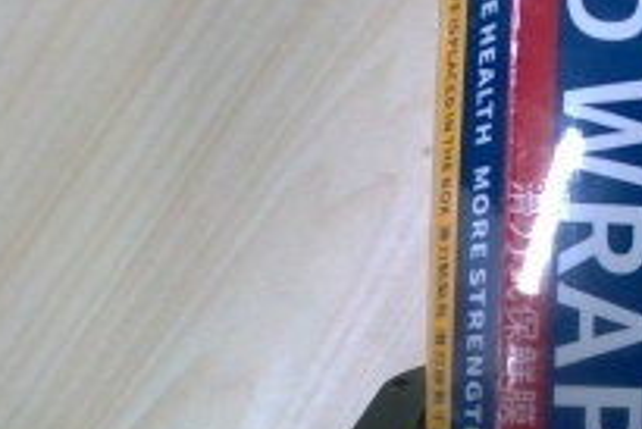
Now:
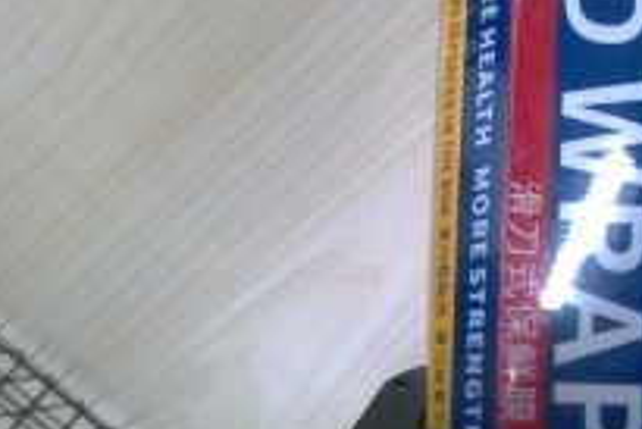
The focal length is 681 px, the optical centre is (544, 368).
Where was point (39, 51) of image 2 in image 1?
out of view
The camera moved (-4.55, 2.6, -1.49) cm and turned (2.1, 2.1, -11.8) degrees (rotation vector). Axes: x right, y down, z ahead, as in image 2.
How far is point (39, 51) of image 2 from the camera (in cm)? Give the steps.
Match in image 1: out of view, so can't triangulate
Depth by eye: about 22.2 cm
